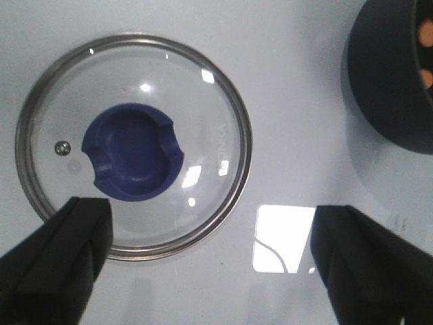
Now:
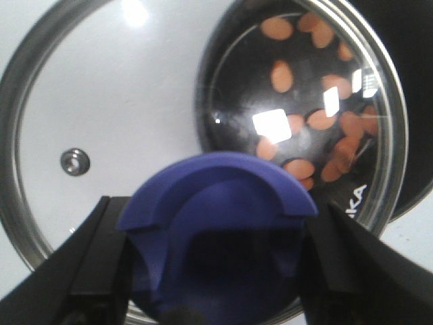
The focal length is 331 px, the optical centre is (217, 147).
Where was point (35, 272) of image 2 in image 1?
on the gripper
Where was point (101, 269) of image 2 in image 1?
on the gripper
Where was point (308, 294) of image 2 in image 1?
on the gripper
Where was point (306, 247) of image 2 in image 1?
on the gripper
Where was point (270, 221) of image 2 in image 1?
moved
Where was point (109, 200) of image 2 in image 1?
on the gripper
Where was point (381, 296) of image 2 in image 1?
on the gripper
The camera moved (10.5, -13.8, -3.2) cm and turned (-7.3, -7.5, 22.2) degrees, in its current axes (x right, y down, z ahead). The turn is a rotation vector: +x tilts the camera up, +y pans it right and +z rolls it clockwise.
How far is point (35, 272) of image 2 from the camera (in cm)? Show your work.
In image 1: it moves with the camera, so can't triangulate
Depth ≈ 7.2 cm
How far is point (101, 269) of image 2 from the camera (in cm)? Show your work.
In image 1: it moves with the camera, so can't triangulate
Depth ≈ 7.6 cm
